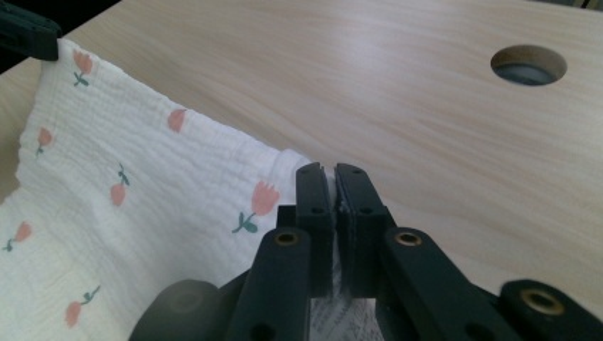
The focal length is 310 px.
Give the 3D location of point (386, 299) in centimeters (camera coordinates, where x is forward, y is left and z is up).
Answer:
(7.4, -2.1, -3.1)

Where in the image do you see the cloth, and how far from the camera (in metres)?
[128, 192], 0.209 metres

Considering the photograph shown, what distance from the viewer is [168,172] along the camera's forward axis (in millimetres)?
190

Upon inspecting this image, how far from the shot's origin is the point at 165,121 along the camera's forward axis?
197mm

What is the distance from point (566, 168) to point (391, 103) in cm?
11.8

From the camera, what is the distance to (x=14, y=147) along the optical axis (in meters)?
0.320

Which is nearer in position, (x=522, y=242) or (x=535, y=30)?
(x=522, y=242)

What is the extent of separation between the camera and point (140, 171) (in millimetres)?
205

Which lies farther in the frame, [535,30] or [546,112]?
[535,30]

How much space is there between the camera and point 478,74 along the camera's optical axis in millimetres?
240

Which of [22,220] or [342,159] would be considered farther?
[22,220]

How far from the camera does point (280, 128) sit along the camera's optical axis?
0.253m

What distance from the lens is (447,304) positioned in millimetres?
52

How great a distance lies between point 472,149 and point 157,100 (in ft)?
0.689

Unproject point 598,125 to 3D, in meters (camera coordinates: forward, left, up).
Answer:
(0.195, -0.188, 0.028)

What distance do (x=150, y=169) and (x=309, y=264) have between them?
170mm

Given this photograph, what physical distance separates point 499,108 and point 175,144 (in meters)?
0.222

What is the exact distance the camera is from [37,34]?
0.691 feet
